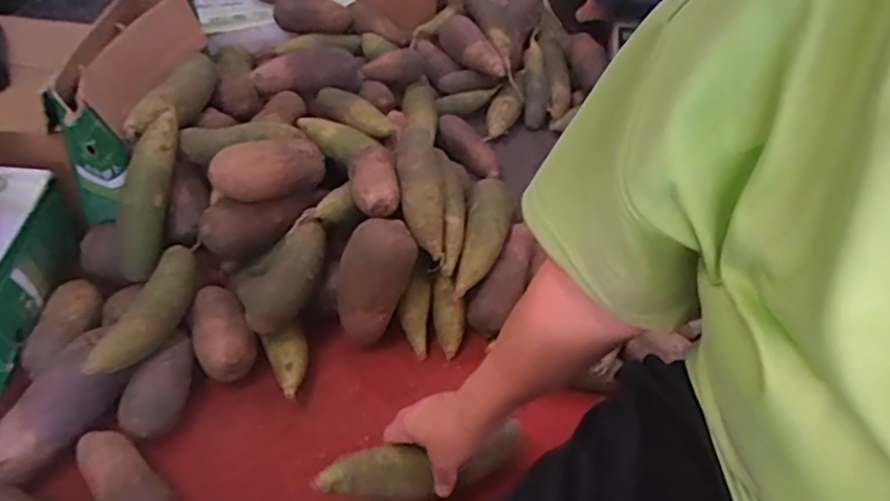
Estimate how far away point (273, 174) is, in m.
0.82
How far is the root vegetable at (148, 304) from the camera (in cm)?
74.3
